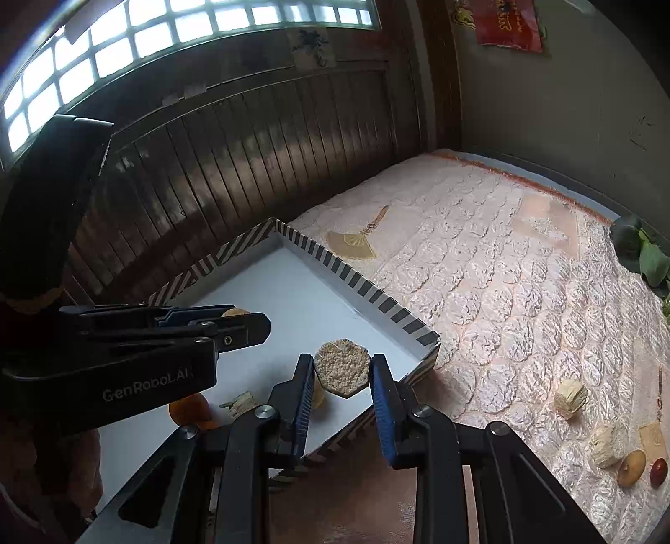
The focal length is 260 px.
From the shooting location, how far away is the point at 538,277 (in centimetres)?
19.6

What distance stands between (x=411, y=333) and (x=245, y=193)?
0.299m

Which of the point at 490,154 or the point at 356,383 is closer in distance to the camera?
the point at 356,383

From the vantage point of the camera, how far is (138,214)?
23.8 cm

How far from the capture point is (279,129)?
30.9 cm

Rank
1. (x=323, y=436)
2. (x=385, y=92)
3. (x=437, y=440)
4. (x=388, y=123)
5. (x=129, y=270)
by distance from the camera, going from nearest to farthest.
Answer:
1. (x=437, y=440)
2. (x=323, y=436)
3. (x=129, y=270)
4. (x=385, y=92)
5. (x=388, y=123)

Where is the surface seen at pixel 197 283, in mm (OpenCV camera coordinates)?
(-153, -15, 254)

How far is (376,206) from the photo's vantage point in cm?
32.4

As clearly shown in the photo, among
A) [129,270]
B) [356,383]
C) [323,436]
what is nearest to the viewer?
[356,383]

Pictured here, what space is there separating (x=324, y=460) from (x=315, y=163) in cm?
40.1

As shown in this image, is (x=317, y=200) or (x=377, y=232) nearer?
(x=377, y=232)

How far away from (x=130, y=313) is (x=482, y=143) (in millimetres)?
740

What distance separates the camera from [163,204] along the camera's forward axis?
0.841ft

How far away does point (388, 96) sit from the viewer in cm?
38.6

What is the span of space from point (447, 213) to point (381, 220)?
0.086 m

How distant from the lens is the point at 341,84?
0.321 meters

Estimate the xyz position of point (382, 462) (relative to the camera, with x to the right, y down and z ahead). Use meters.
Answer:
(0.027, 0.098, 0.129)

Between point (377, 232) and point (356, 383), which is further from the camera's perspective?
point (377, 232)

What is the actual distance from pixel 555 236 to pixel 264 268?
35.4 centimetres

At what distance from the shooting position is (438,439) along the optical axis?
61mm

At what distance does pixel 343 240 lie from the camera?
285 mm

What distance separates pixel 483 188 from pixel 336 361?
0.368 meters

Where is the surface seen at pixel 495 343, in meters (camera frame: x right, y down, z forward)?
(0.118, 0.034, 0.164)
